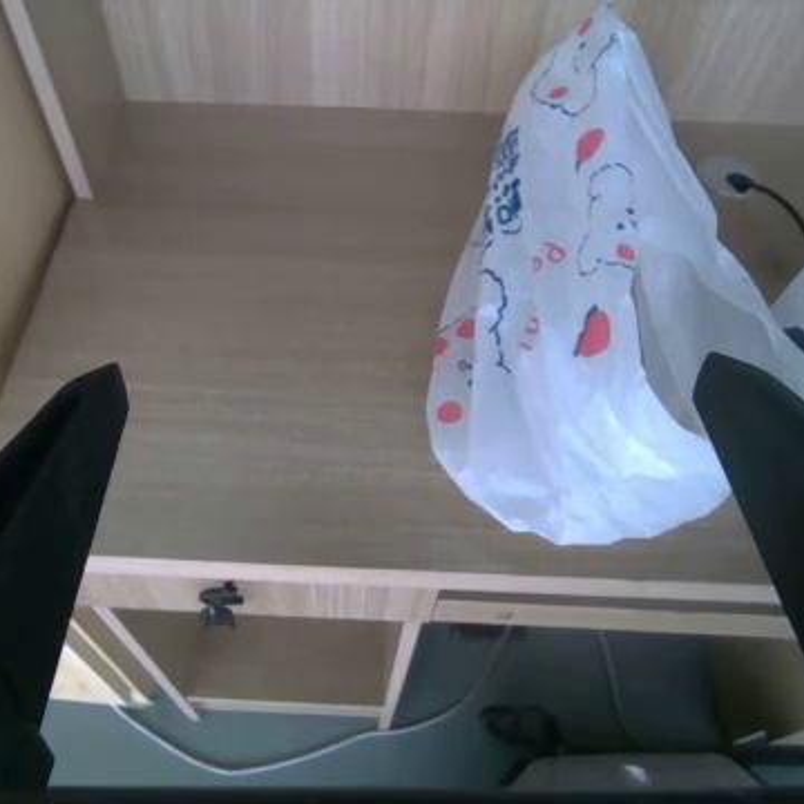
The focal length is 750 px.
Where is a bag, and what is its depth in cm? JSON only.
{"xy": [599, 289], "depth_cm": 38.8}
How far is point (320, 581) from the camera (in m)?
0.449
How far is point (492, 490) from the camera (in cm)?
42.7
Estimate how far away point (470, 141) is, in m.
0.666
